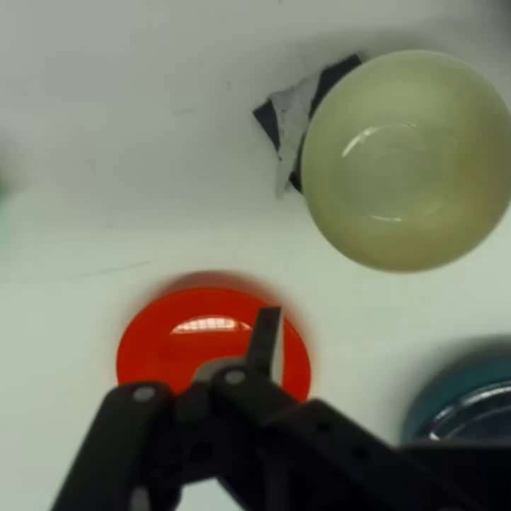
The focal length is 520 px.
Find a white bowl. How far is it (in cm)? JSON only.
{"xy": [409, 163], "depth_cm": 22.2}
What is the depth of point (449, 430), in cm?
24.0
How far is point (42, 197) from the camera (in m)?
0.24
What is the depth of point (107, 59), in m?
0.22
